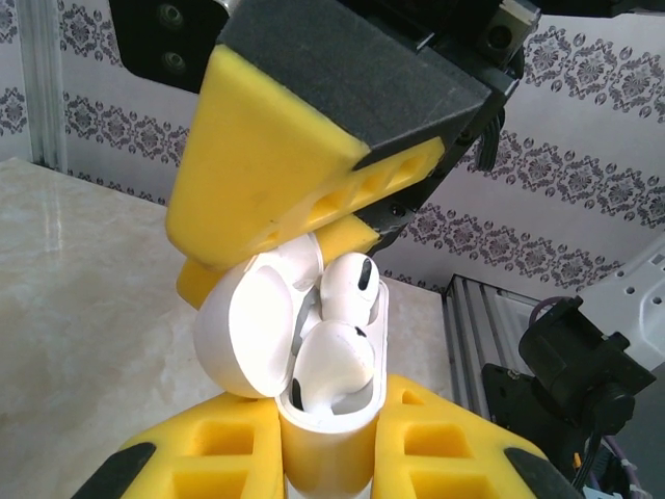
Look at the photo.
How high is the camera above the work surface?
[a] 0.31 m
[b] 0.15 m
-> a
